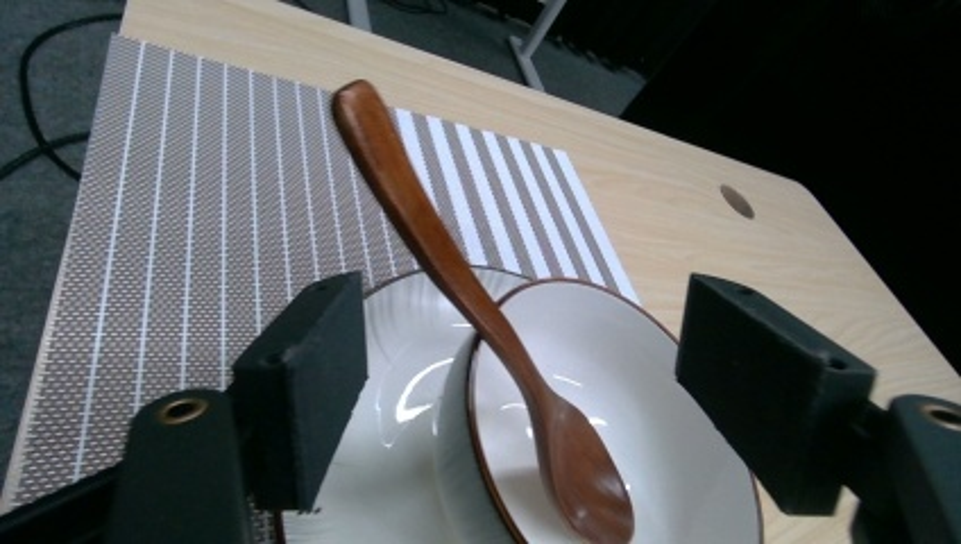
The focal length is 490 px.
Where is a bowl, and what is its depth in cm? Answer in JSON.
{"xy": [601, 347], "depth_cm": 20.4}
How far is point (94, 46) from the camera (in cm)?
110.1
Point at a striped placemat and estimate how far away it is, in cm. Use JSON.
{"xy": [227, 209], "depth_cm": 22.3}
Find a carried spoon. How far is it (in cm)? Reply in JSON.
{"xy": [579, 470], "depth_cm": 17.6}
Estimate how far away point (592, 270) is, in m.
0.330
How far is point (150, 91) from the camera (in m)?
0.240
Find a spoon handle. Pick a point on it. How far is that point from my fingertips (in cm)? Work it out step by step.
Where the fingertips would meet: pixel (522, 304), depth ≈ 11.4 cm
Spoon handle: pixel (361, 119), depth ≈ 11.7 cm
Forward = object depth − fingertip depth = 11.7 − 11.4 = 0.3 cm
Right of the fingertips ≈ -3.8 cm
Down from the fingertips ≈ -4.4 cm
Distance = √(forward² + right² + down²) = √(0.3² + (-3.8)² + (-4.4)²) = 5.8 cm
